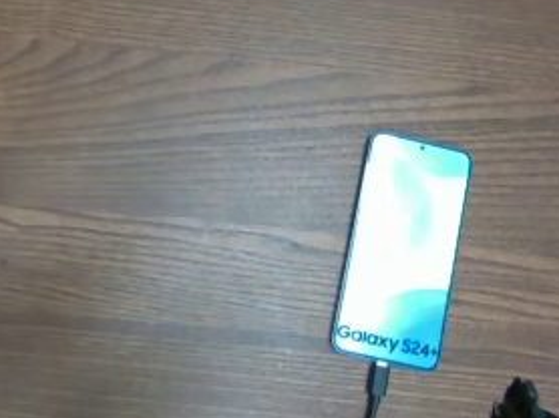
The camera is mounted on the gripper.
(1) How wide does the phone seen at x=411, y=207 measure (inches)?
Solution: 2.9 in
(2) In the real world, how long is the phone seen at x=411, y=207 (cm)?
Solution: 15.6 cm
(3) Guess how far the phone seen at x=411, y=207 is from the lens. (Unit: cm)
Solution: 45.7 cm
